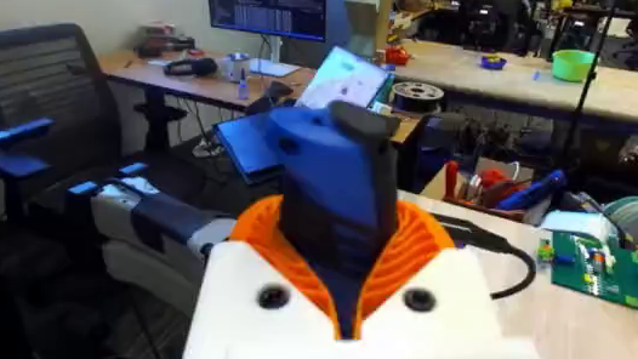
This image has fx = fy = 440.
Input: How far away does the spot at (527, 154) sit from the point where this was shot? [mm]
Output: From the lens, the spot at (527, 154) is about 2772 mm away.
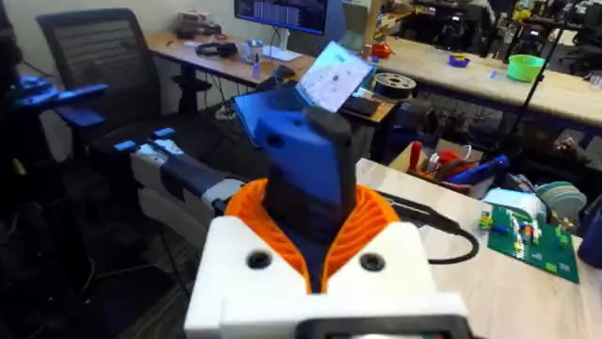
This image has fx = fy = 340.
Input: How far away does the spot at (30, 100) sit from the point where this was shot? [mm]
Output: From the lens, the spot at (30, 100) is about 1000 mm away.
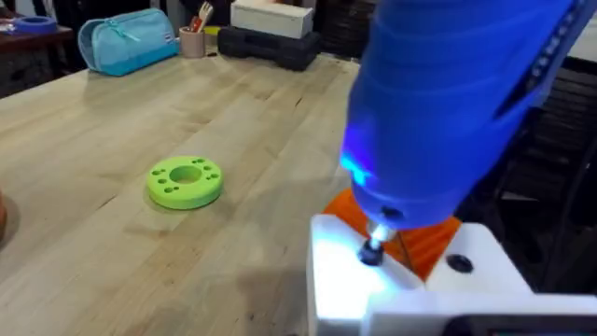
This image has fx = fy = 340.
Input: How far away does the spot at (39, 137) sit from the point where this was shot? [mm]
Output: From the lens, the spot at (39, 137) is about 501 mm away.
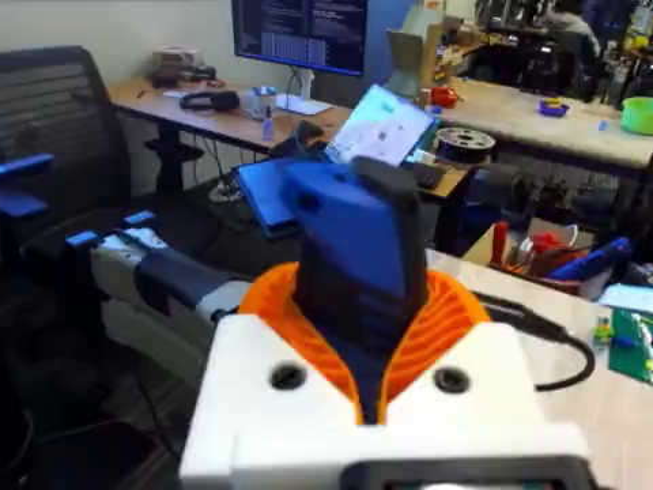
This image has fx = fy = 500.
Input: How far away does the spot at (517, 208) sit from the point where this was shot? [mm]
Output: From the lens, the spot at (517, 208) is about 2906 mm away.
